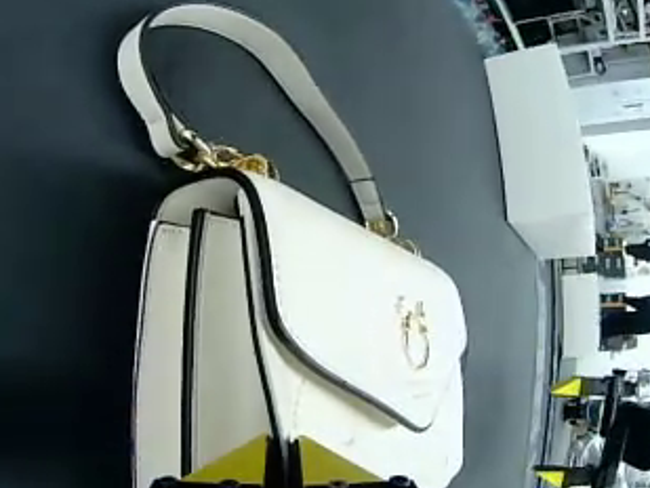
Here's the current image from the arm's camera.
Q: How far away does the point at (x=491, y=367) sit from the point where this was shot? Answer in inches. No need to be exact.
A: 22
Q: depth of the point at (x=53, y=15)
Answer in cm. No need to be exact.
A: 13
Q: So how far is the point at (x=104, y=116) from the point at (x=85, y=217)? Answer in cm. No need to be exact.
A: 4
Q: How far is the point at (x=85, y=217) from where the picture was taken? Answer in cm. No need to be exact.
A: 14
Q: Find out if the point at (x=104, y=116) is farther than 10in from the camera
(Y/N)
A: N
